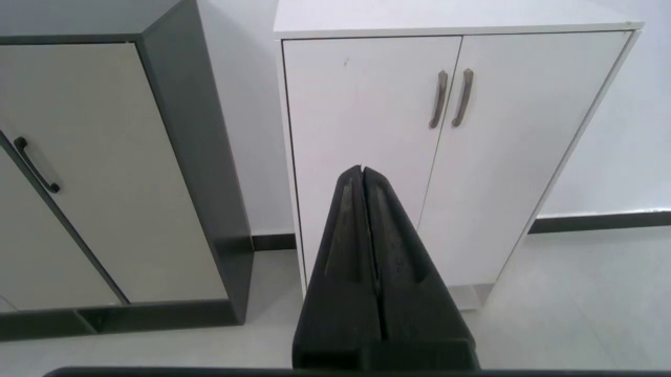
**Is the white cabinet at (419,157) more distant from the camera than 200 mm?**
Yes.

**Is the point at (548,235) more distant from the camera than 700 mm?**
Yes.

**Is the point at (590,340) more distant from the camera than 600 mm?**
Yes.

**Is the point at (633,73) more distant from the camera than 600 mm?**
Yes.

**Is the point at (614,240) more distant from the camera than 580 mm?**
Yes.

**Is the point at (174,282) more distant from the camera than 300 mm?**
Yes.

